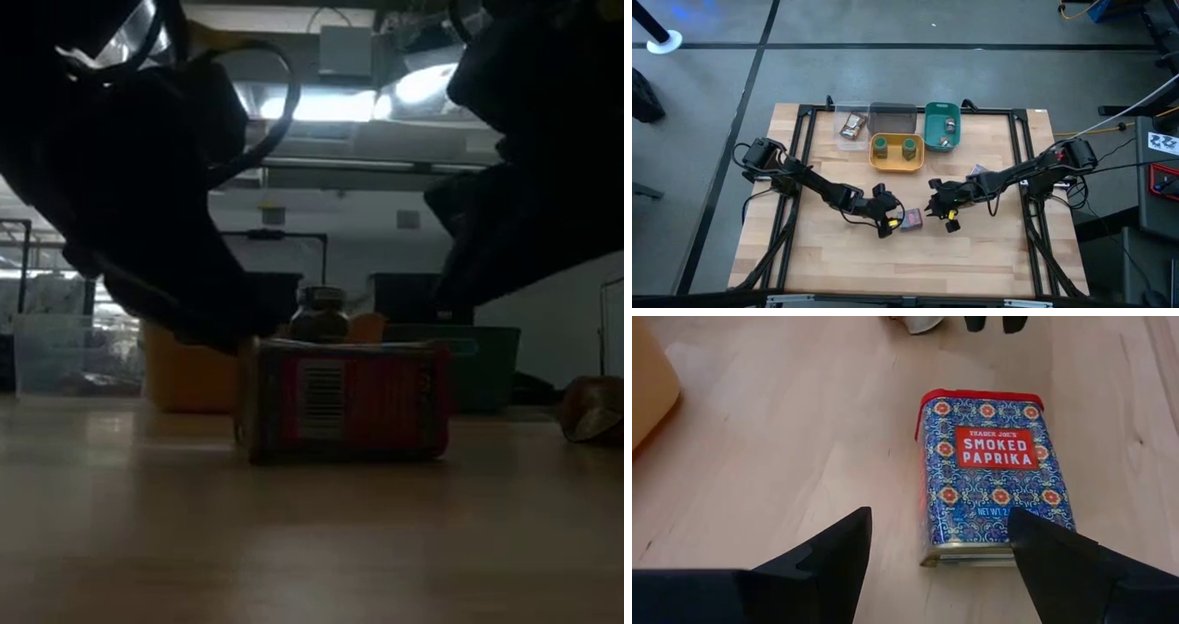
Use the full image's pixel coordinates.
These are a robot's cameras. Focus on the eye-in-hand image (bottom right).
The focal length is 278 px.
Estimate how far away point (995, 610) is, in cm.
14.6
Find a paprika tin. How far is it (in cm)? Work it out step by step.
Pixel: (991, 478)
Endpoints: (922, 479), (1061, 472)
Apparent size = sqrt((1061 - 922)^2 + (479 - 472)^2) = 139 px
True size ≈ 6.5 cm
Depth = focal length * true size / apparent size = 278 * 6.5 / 139 = 13.0 cm
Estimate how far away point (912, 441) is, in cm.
18.5
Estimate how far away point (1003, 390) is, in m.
0.212
